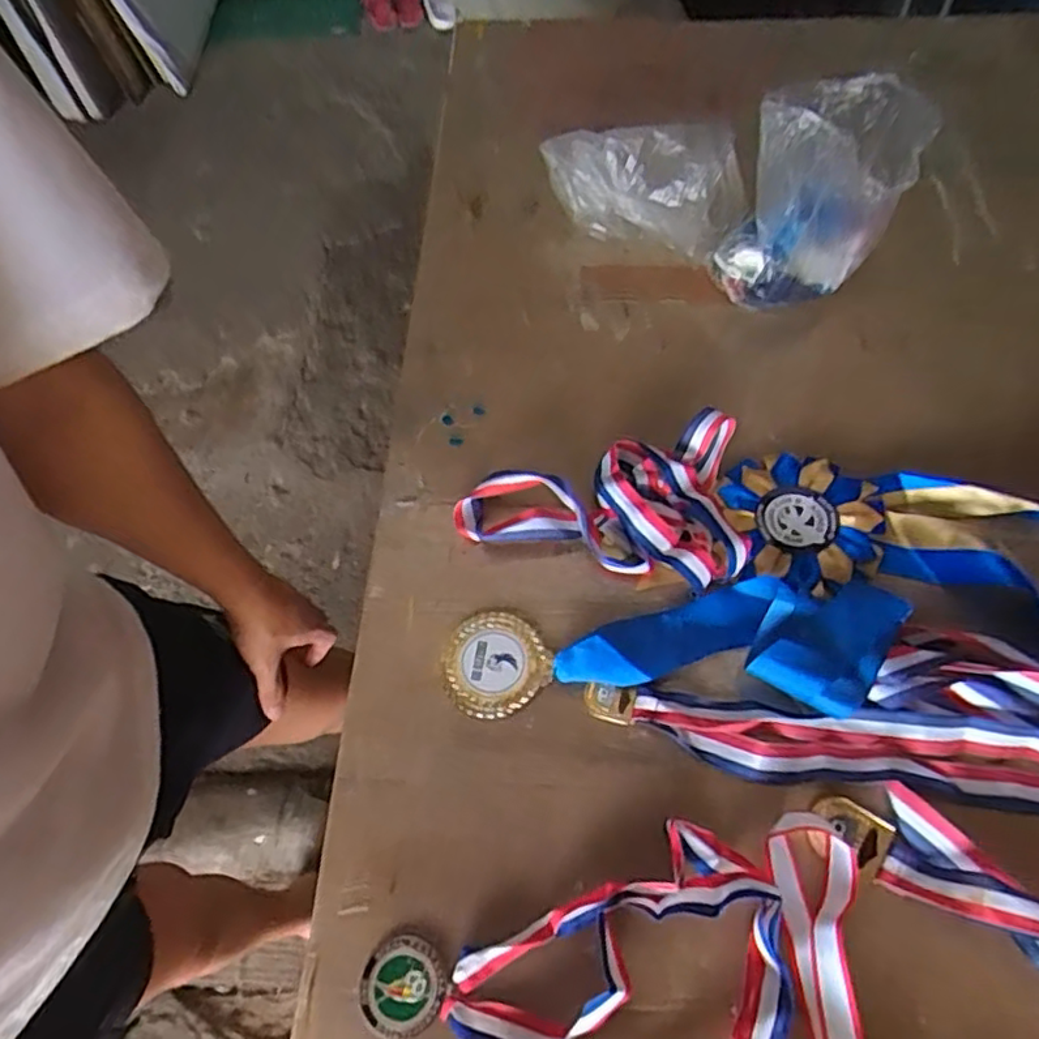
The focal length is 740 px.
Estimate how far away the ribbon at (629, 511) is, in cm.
57.0
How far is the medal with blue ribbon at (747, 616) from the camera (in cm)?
50.3
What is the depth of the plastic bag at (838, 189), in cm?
60.6
